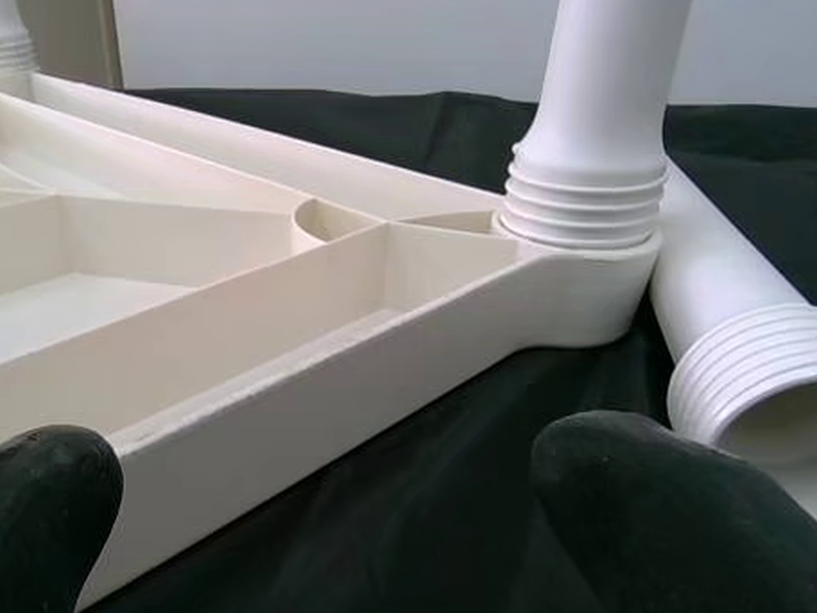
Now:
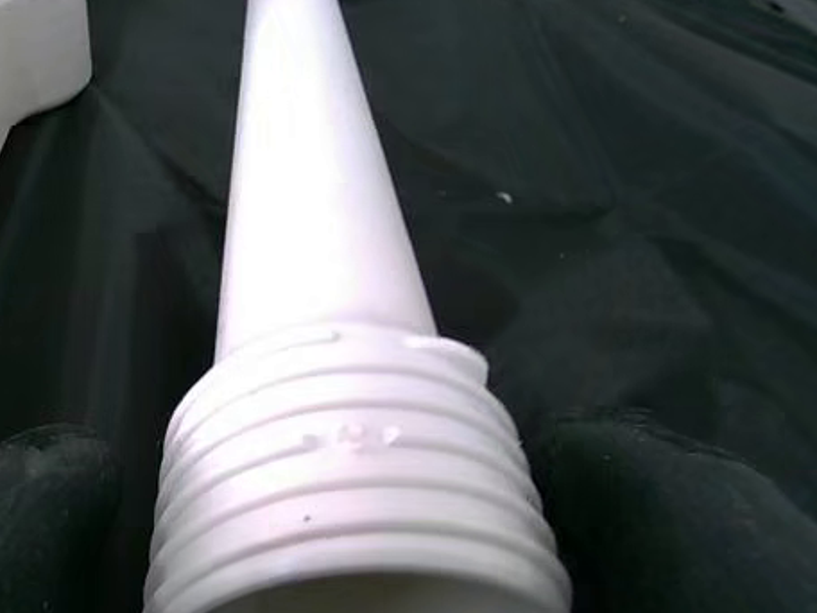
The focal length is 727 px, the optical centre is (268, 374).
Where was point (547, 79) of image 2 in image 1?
out of view
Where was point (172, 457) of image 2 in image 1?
[705, 389]
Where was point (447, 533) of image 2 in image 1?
out of view
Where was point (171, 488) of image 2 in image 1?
[711, 399]
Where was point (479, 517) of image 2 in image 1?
out of view
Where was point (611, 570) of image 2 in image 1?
on the gripper
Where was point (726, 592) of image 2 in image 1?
on the gripper
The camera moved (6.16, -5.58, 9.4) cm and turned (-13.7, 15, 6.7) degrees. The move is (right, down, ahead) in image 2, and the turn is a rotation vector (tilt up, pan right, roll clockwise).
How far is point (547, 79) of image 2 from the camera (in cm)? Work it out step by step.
Match in image 1: out of view, so can't triangulate
Depth by eye ≈ 23.9 cm
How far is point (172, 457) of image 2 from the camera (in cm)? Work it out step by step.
Match in image 1: (705, 389)
Lens distortion: small
Without the rotation = (705, 389) rotated by (13.7, -15, -6.7) degrees = (474, 183)
Parallax in x = 474 − 172 = 302 px
Pixels from centre = 474 − 268 = 206 px
Depth = (focal length × move right − pixels from centre × move ahead) / parallax = (727 × 6.16 − 206 × 9.4) / 302 = (4478.32 − 1936.4) / 302 = 2541.92 / 302 = 8.4 cm
